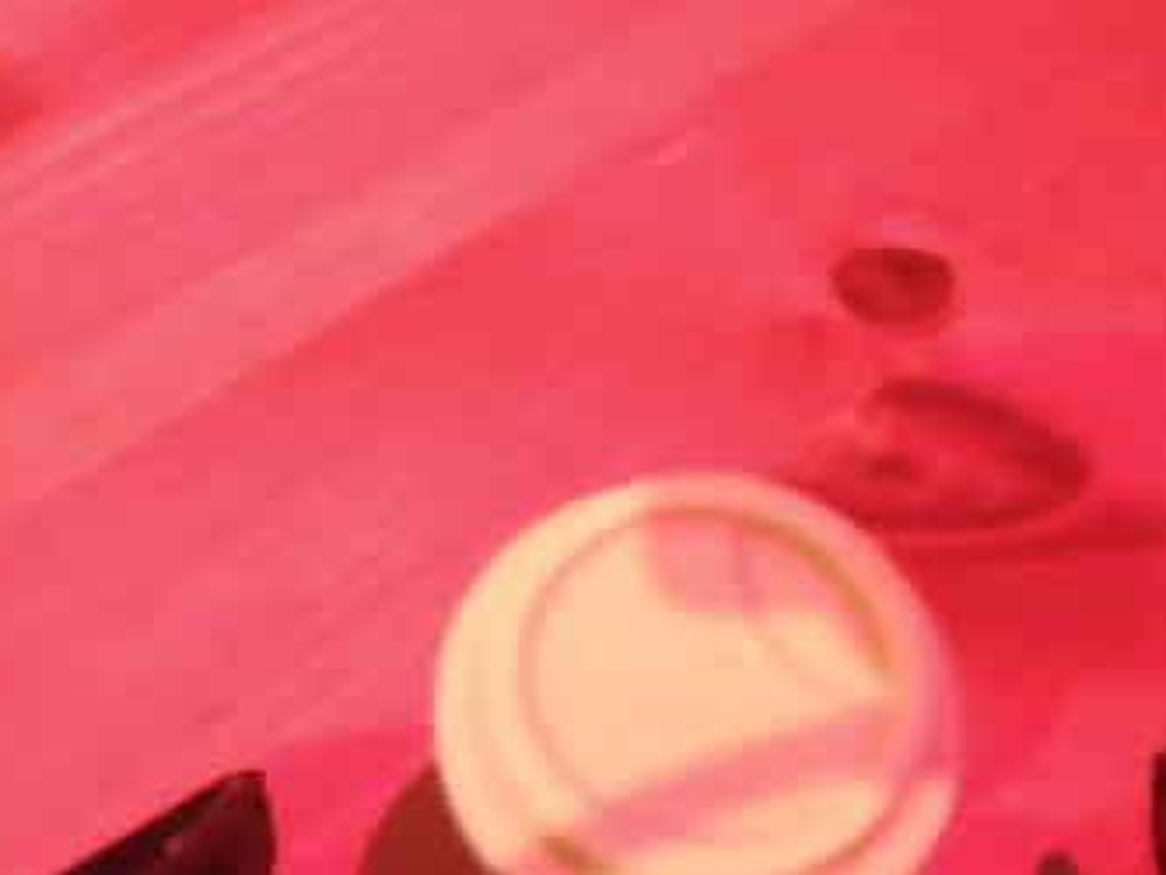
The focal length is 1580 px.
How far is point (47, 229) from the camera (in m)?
0.18
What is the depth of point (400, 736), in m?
0.15
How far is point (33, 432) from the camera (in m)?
0.17
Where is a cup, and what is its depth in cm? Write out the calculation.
Position in the image: (695, 687)
Edges: (484, 862), (913, 590)
Apparent span = √((913 - 484)² + (862 - 590)²) = 508 px
Real span ≈ 3.4 cm
Depth = focal length · real span / apparent span = 1580 · 3.4 / 508 = 10.6 cm
